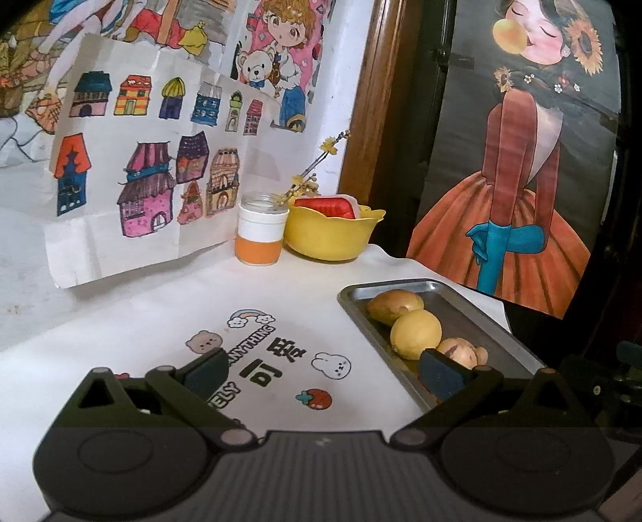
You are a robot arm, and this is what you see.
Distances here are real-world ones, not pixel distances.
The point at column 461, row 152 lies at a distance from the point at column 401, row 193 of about 219 mm.
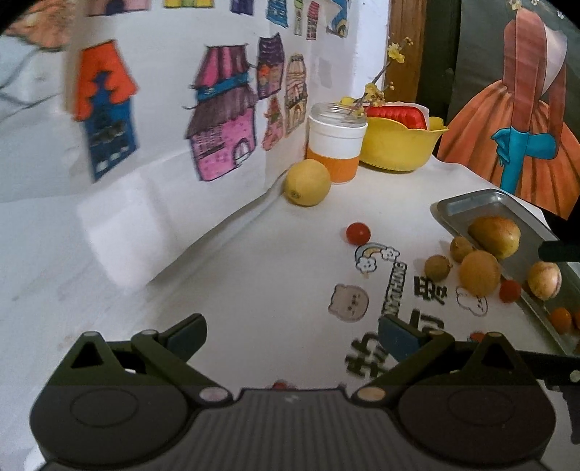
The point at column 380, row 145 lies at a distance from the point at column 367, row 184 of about 69 mm.
